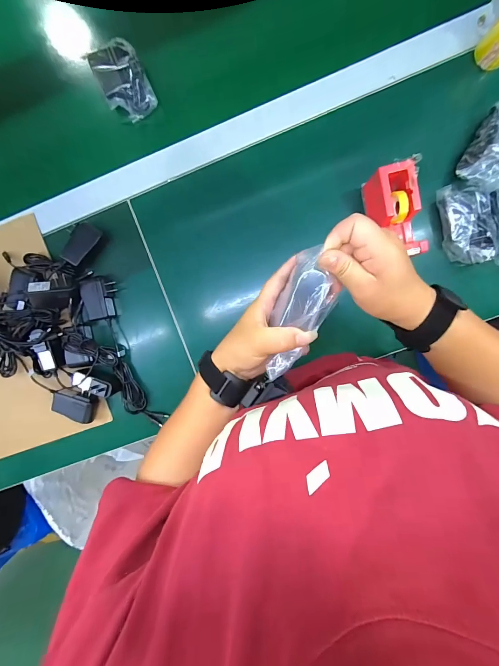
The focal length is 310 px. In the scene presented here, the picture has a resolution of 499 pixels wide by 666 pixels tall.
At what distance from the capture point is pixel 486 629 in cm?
12.6

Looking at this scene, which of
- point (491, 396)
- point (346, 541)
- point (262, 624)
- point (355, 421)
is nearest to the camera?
point (262, 624)

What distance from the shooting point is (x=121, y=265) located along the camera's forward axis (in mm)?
543

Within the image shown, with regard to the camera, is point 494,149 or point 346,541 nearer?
point 346,541

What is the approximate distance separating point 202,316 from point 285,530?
42.4 centimetres

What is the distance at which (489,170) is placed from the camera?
1.475 ft

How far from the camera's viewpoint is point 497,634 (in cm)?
12.4

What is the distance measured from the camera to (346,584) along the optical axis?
151mm

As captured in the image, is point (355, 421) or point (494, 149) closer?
point (355, 421)

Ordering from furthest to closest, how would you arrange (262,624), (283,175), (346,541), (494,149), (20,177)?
(20,177) → (283,175) → (494,149) → (346,541) → (262,624)

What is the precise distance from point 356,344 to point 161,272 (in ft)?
1.209

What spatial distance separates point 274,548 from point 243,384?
174 mm

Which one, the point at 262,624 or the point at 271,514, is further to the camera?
the point at 271,514

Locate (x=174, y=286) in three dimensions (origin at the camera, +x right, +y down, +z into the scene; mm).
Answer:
(-132, -81, 545)

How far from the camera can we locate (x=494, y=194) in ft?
1.488

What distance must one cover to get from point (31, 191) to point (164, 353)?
1.938ft

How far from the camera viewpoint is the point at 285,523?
0.181 metres

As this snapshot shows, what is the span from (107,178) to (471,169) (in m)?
0.567

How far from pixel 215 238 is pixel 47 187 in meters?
0.535

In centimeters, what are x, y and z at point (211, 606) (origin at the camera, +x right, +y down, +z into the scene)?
(-2.0, 14.3, 16.2)

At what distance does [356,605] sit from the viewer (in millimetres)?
144

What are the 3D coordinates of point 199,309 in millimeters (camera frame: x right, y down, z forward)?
(-91, -42, 562)

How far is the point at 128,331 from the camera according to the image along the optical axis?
0.558 meters
